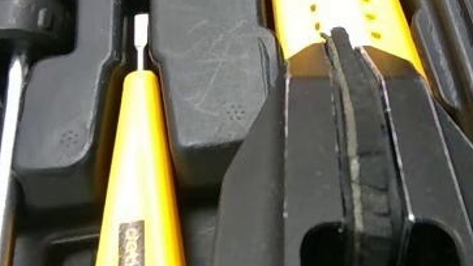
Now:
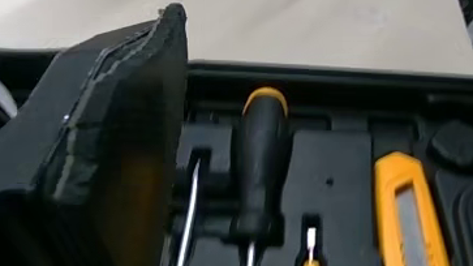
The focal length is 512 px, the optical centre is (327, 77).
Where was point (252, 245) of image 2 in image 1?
[17, 64]
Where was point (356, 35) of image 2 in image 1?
out of view
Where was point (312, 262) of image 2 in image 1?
[141, 75]
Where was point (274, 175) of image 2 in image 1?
out of view
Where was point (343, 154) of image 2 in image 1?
out of view
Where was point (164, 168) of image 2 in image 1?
on the gripper
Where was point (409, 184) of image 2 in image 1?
out of view
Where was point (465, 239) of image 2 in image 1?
out of view
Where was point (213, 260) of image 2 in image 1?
out of view
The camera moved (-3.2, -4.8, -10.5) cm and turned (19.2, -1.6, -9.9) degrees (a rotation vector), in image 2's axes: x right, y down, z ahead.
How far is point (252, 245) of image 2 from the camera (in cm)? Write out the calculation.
Same point in image 1: (17, 64)
Lens distortion: small
Without the rotation = (17, 64) rotated by (-19.2, 1.6, 9.9) degrees = (19, 184)
Parallax in x = 19 - 252 = -233 px
Pixels from centre = 19 - 327 = -308 px
Depth = (focal length * move right - pixels from centre * move ahead) / parallax = (512 * (-3.2) - (-308) * (-10.5)) / (-233) = (-1638.4 - 3234) / (-233) = -4872.4 / (-233) = 20.9 cm
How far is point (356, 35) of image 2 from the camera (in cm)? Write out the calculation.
Same point in image 1: out of view, so can't triangulate
Estimated depth: about 34.3 cm
